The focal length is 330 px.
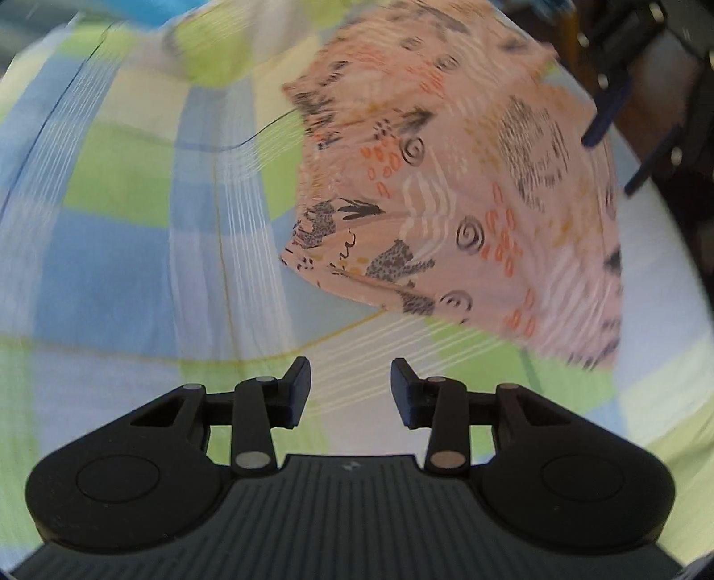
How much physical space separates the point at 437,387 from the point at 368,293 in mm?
250

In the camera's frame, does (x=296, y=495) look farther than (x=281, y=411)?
No

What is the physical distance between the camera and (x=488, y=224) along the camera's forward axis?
0.987 feet

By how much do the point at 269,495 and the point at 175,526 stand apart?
0.74 inches

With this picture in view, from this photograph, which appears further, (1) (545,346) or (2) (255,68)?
(2) (255,68)

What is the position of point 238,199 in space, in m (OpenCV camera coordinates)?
(-0.176, -0.134, 0.480)

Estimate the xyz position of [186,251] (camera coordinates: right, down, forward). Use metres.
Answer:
(-0.223, -0.046, 0.405)

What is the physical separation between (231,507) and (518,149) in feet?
1.215

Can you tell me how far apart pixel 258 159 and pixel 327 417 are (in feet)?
1.303

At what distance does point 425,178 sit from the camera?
339 millimetres

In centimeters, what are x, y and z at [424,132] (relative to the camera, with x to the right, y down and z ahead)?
(8.2, -17.7, 34.8)

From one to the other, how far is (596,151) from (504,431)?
35.3cm

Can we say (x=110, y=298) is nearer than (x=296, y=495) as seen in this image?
No

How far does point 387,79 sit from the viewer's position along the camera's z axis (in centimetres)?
37.3

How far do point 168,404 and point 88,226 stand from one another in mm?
367

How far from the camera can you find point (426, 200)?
333 mm

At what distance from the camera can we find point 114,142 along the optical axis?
14.72 inches

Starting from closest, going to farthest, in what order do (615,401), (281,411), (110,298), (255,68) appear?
(281,411)
(615,401)
(110,298)
(255,68)

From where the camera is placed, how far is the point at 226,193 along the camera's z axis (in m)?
0.484

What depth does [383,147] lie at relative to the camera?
0.367 metres

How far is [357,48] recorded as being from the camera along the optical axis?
0.419 m

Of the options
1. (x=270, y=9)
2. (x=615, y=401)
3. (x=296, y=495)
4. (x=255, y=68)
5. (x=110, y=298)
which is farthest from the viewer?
(x=255, y=68)

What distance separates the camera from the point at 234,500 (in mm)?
48
